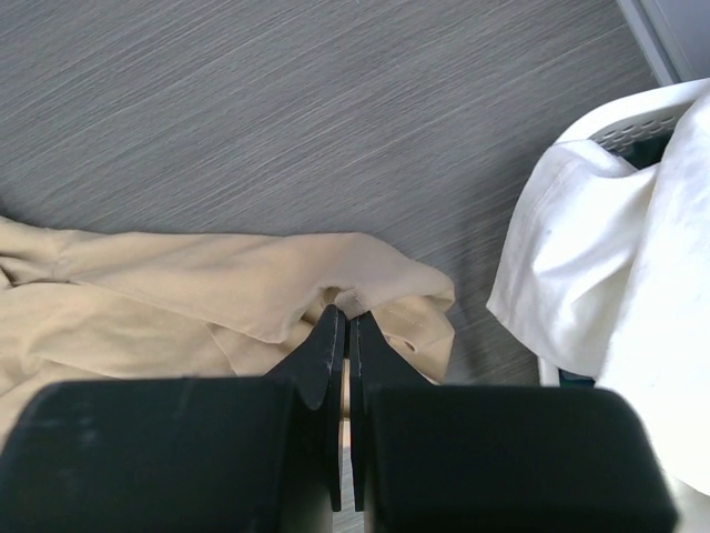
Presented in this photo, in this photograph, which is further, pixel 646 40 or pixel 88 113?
pixel 88 113

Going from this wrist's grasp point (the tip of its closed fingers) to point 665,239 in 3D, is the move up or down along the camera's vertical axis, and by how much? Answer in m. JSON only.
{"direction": "up", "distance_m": 0.030}

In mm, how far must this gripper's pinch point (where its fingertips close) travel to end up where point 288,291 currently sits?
175

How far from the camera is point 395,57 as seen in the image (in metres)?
0.341

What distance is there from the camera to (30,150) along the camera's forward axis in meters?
0.362

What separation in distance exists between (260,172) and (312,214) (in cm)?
5.4

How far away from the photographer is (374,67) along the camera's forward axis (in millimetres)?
342

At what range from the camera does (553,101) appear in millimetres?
332

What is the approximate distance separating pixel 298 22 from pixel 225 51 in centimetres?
6.4

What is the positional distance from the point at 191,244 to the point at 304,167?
10.9 cm

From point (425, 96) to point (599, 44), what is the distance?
0.453 ft

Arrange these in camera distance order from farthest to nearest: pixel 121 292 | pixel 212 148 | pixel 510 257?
pixel 212 148
pixel 121 292
pixel 510 257

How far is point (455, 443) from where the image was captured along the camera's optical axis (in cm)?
3.2

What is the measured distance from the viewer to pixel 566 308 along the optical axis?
219mm

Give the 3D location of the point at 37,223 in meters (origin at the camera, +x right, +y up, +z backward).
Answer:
(-0.268, 0.035, -0.360)

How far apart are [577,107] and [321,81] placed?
20.0 centimetres

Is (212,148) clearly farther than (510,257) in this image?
Yes

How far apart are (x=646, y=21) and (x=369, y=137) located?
229 mm

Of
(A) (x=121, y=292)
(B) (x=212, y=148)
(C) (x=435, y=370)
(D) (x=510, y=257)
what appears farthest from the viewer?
(B) (x=212, y=148)

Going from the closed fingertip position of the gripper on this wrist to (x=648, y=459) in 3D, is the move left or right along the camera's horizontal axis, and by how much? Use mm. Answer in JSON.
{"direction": "right", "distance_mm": 24}

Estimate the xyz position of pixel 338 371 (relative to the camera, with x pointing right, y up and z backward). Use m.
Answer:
(-0.004, -0.022, -0.091)

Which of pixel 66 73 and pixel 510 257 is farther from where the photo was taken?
pixel 66 73

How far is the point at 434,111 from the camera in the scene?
338 millimetres

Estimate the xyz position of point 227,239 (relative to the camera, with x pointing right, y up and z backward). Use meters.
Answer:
(-0.100, 0.021, -0.338)

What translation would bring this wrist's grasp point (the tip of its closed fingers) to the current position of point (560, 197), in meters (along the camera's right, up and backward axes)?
(0.110, 0.054, -0.077)

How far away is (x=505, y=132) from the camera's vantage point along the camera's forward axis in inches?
13.15

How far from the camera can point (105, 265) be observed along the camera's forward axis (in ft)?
1.128
